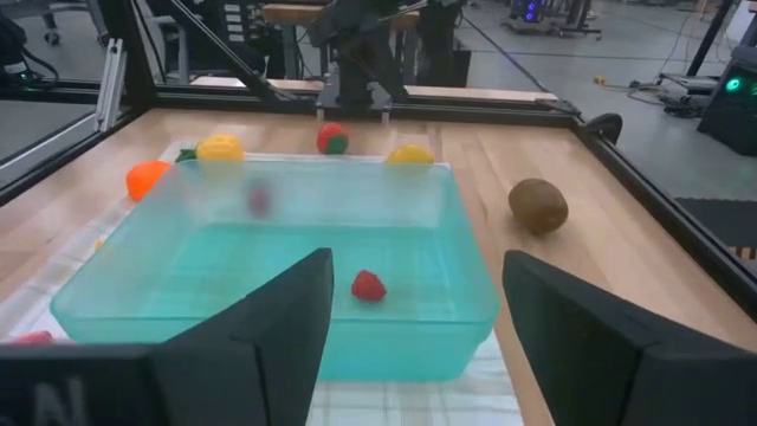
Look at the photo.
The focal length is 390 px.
<question>Robot: what's my move to the red berry near (369, 290) in my own frame, on all axes in cm? Round it.</question>
<answer>Left 2 centimeters, down 11 centimeters and forward 16 centimeters</answer>
<question>Tell me whether the jaws would still fall short of the orange pumpkin once pushed 62 centimeters along their axis.</question>
<answer>No</answer>
<question>Which way should I jog the tool to line it up with the orange pumpkin, left or right?</question>
<answer>Left</answer>
